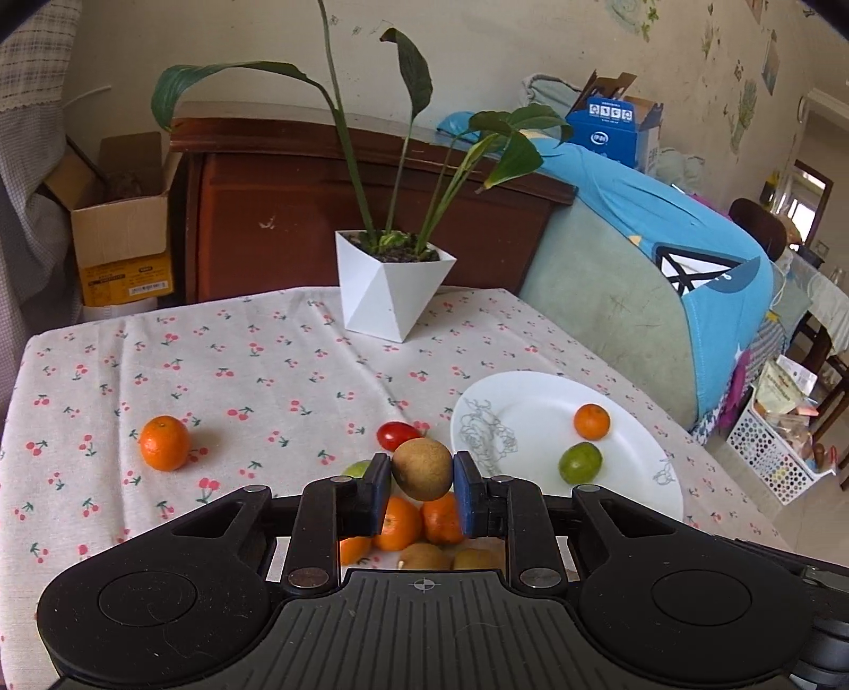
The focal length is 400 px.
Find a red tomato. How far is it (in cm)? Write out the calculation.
Location: (387, 437)
Opposite edges: (378, 443), (410, 425)
Size in pixels = sqrt((410 - 378)^2 + (443 - 425)^2) = 37 px
Real size ≈ 2.4 cm
Depth = focal length * real size / size in pixels = 400 * 2.4 / 37 = 25.9 cm
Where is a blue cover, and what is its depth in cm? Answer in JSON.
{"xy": [667, 224], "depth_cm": 39.1}
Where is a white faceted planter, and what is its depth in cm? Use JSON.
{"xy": [384, 298], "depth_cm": 33.3}
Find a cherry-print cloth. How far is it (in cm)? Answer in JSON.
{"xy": [281, 398], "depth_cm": 26.9}
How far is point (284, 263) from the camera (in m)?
0.357
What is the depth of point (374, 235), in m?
0.336
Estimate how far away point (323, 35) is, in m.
0.504
